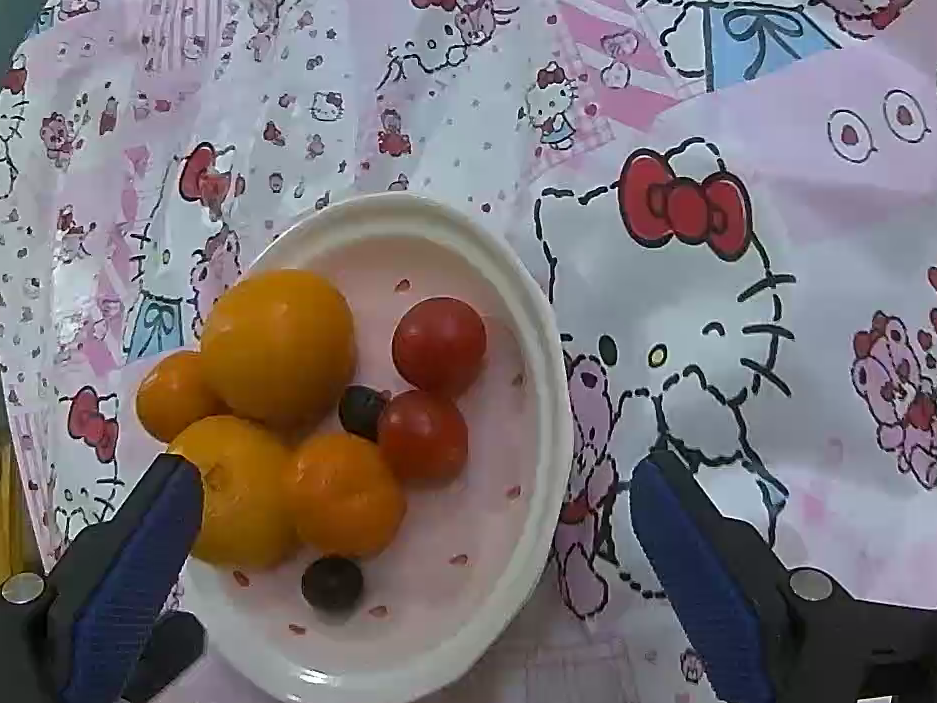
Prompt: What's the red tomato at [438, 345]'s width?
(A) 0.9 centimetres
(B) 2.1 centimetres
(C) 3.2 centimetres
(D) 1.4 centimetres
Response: C

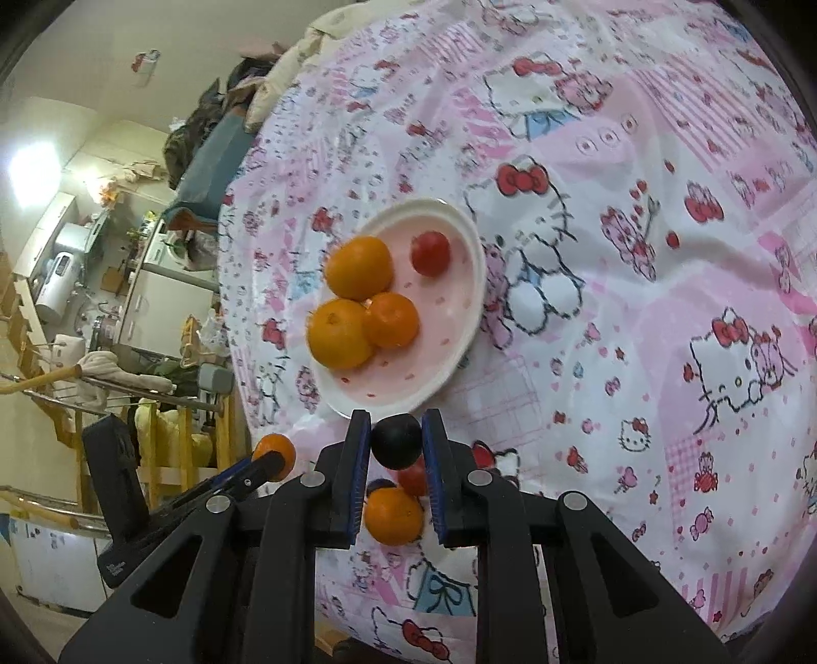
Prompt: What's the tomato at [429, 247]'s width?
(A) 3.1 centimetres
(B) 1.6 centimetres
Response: A

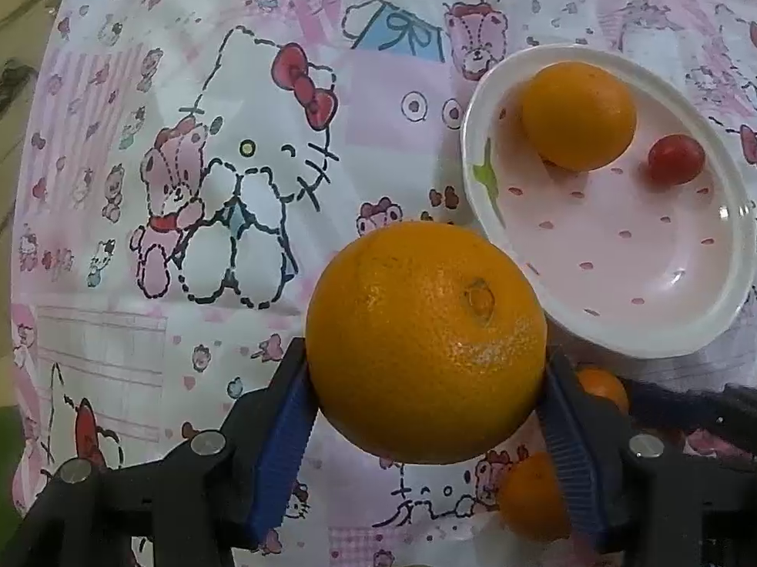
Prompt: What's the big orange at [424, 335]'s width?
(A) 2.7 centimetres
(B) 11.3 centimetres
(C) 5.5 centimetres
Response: C

